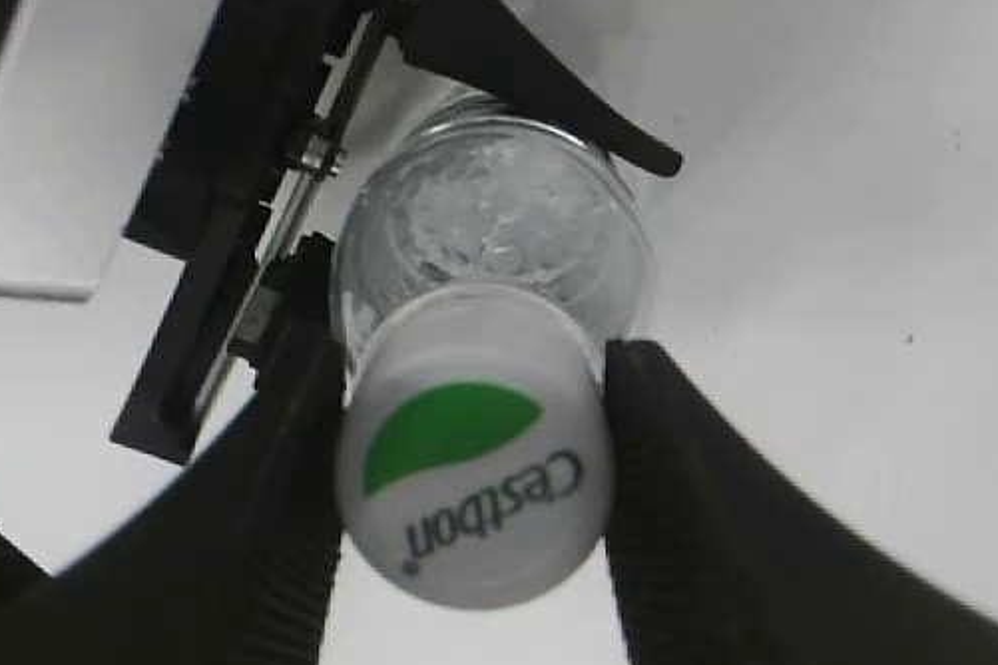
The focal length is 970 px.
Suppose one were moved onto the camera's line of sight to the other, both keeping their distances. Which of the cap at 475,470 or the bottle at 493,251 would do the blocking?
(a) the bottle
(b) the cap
b
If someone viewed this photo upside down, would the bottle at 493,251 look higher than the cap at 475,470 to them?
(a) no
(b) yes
a
